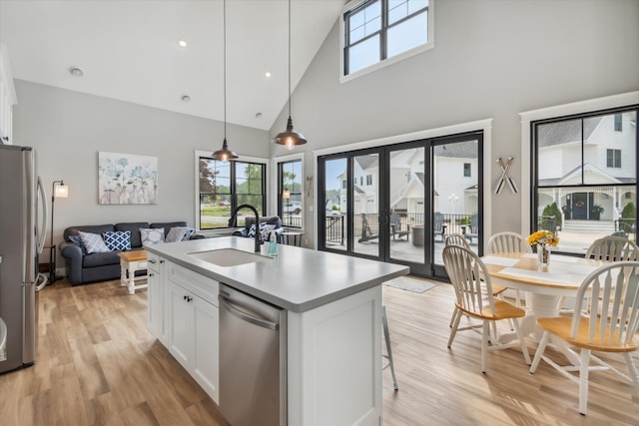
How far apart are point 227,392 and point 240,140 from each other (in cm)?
674

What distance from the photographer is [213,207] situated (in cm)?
725

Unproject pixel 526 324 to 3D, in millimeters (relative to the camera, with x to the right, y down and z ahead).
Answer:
(1796, 969, 2654)

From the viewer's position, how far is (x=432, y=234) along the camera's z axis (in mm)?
4996

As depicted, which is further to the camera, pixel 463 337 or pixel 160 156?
pixel 160 156

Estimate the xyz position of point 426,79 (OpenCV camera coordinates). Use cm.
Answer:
(172, -215, 492)

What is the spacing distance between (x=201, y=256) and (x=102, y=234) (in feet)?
13.1

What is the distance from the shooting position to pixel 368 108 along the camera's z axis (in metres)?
5.78

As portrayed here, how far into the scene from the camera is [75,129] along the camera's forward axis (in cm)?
538

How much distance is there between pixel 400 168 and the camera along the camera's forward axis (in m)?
5.43

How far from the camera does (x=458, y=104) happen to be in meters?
4.58

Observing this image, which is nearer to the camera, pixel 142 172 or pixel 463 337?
pixel 463 337

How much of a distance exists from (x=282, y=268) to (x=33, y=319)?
216 centimetres

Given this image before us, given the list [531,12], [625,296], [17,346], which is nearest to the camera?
[625,296]

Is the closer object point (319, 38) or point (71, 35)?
point (71, 35)

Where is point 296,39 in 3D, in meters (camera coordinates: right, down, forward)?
(-0.48, -3.56, 6.28)

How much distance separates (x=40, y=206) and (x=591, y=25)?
8.02 m

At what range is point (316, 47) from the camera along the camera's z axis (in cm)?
668

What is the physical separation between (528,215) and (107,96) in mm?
7191

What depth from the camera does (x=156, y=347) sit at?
8.89ft

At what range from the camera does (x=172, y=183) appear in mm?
6555

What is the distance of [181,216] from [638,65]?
7.47m

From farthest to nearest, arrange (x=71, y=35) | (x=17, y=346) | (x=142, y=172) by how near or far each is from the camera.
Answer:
(x=142, y=172), (x=71, y=35), (x=17, y=346)
